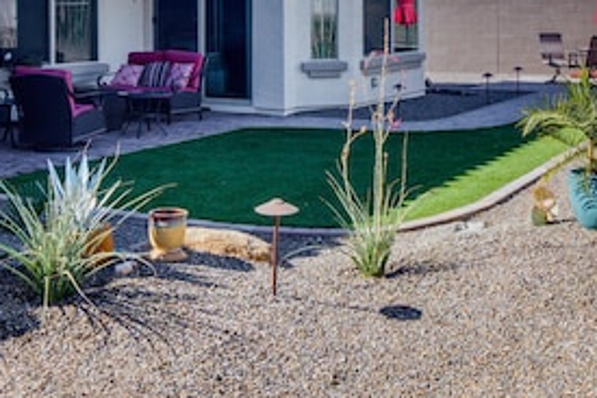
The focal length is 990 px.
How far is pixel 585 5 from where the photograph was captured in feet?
100

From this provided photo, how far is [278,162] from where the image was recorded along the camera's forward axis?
12259mm

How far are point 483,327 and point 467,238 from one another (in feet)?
7.08

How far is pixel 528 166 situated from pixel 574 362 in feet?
23.7

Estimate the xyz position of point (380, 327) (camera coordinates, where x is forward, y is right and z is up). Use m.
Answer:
(5.69, 0.47, -0.73)

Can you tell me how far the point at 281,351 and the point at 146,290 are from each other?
1290 mm

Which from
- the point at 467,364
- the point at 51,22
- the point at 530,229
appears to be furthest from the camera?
the point at 51,22

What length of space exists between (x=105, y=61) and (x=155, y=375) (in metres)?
12.1

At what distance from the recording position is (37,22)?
50.2ft

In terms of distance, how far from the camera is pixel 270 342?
547 centimetres

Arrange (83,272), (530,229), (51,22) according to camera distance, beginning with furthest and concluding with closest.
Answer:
(51,22)
(530,229)
(83,272)

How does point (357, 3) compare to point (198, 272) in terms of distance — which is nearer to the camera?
point (198, 272)

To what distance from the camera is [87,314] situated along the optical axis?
5.85m

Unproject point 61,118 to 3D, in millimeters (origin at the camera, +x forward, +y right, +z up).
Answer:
(12723, -2941, 1014)

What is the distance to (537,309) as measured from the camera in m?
5.85

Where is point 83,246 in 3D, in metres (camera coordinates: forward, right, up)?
(6.22, -1.30, -0.29)

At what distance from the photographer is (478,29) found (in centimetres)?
3208

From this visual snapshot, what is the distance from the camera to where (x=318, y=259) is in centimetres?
730

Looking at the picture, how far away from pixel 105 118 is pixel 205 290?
816 centimetres

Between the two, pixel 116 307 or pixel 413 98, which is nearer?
pixel 116 307

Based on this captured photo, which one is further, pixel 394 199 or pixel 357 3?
pixel 357 3

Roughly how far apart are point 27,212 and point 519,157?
307 inches

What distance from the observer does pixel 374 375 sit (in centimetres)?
503
